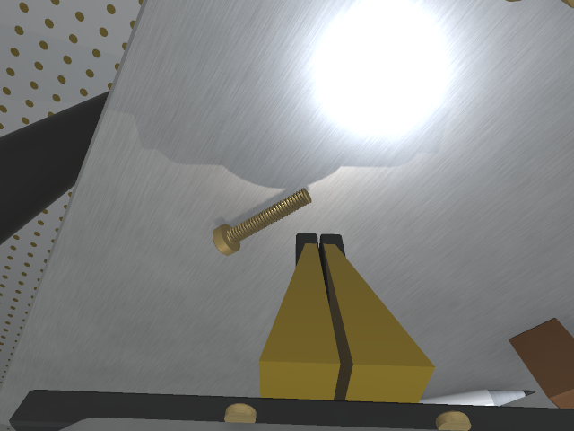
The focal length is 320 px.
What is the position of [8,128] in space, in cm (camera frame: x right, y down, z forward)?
(-79.8, -24.8, 90.3)

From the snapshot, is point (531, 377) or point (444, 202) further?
point (531, 377)

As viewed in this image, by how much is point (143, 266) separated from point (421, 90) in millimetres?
163

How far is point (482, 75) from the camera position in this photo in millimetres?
124

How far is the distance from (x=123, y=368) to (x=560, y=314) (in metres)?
0.298

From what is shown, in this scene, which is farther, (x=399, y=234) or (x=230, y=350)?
(x=230, y=350)

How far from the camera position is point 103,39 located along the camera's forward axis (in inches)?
30.88

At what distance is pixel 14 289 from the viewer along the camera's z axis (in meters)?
1.246

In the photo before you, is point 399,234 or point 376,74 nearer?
point 376,74

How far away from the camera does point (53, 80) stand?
2.737 feet

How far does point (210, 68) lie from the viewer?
122 mm

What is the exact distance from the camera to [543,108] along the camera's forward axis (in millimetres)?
131

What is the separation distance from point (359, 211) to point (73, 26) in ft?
3.105

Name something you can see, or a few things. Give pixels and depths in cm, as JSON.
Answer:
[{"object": "block", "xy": [549, 360], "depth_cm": 18.8}, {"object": "bolt", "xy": [256, 223], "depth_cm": 14.8}, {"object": "marker", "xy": [479, 397], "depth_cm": 23.6}]

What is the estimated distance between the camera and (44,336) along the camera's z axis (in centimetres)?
20.9

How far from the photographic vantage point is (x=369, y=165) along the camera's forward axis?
14.4 centimetres

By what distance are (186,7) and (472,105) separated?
117mm

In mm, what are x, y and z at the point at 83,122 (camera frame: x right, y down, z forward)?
(-291, -133, 451)
